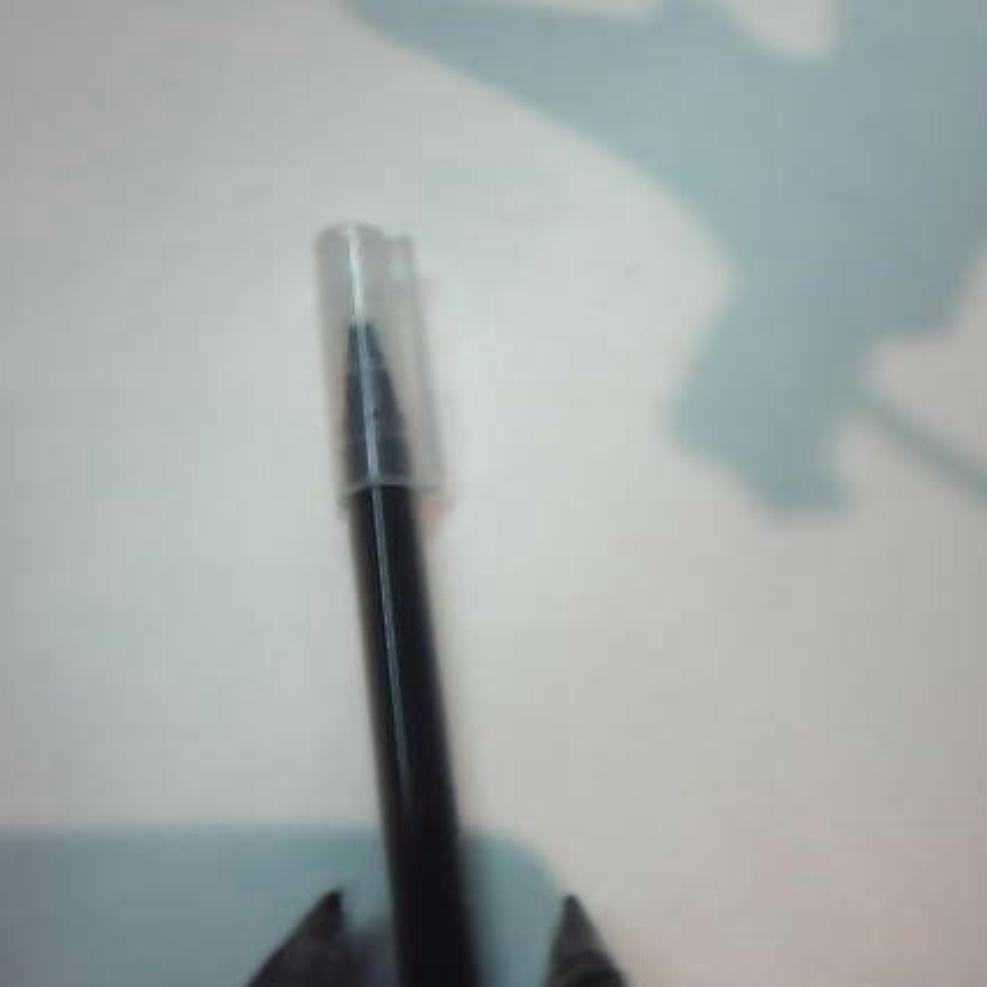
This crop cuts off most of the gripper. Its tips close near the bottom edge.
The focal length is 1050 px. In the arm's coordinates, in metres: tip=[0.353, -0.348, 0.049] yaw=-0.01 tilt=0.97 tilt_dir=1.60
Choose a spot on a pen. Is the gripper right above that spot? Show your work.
Pen: at (399, 684)
Spot straight below the gripper: (459, 949)
Gap right in the picture ≈ -0.007 m
Gap up in the picture ≈ 0.025 m
Picture right, in the arm's axes = (cos(yaw), sin(yaw)) = (cos(-0.01), sin(-0.01)) = (1.000, -0.010)
Picture up, in the arm's axes = (-sin(yaw), cos(yaw)) = (0.010, 1.000)
Move = gap right × picture right + gap up × picture up = -0.007 × (1.000, -0.010) + 0.025 × (0.010, 1.000) = (-0.007, 0.025) m
Target = tip + move = (0.353, -0.348) + (-0.007, 0.025) = (0.346, -0.323) m
Length of the move = √((-0.007)² + 0.025²) = 0.026 m
Lined up (within 0.02 m)? 0.026 ≥ 0.02, so no
